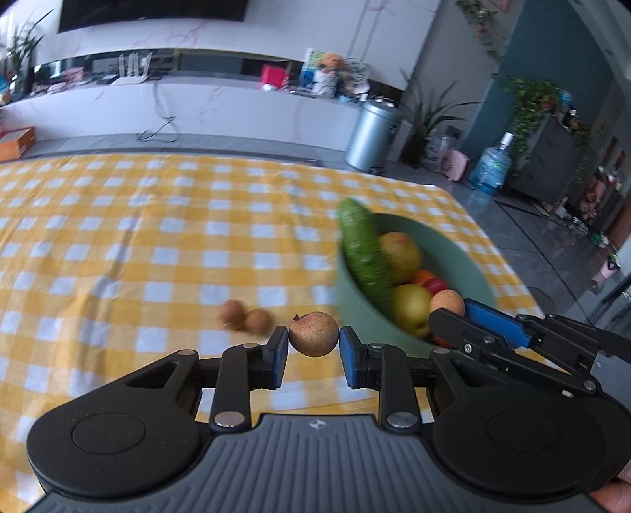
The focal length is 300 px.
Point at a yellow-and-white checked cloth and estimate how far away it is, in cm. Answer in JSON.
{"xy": [123, 255], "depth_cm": 29.6}
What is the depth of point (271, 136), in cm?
162.6
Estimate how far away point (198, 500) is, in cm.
3.5
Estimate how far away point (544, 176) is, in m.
2.298
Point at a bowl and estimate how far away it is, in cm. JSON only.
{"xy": [443, 257], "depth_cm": 36.7}
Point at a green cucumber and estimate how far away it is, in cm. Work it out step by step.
Position in the image: (366, 264)
Endpoints: (346, 263), (381, 254)
Size in pixels = sqrt((381 - 346)^2 + (263 - 254)^2) = 36 px
Physical size ≈ 3.4 cm
Distance from the camera = focal length * physical size / size in pixels = 300 * 3.4 / 36 = 28.3 cm
